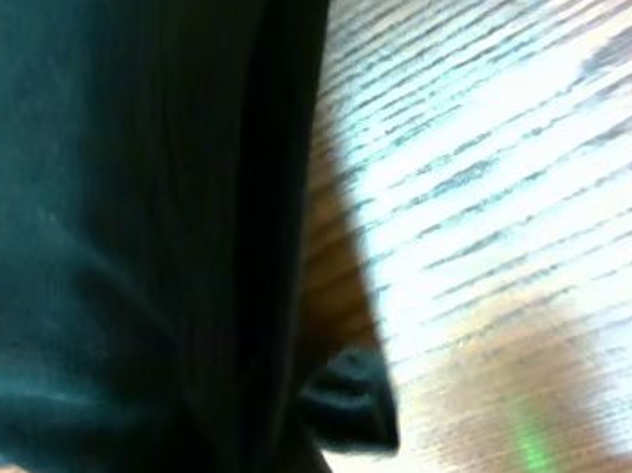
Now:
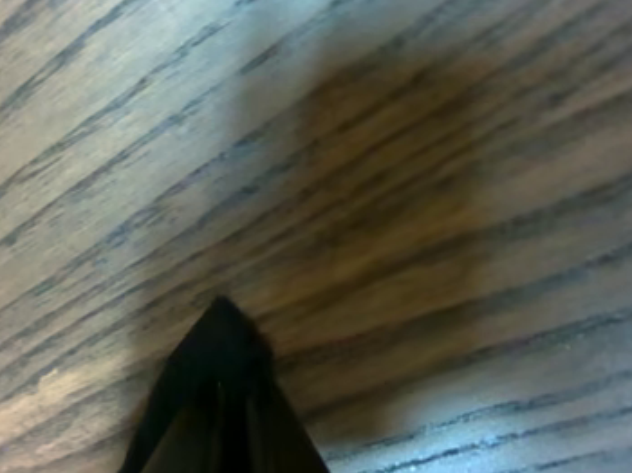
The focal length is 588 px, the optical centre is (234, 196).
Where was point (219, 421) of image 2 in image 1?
on the gripper
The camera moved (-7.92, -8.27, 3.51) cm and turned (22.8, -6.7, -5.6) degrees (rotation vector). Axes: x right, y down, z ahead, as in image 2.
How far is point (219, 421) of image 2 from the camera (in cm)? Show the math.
Same point in image 1: it moves with the camera, so can't triangulate
Estimated depth ≈ 7.7 cm
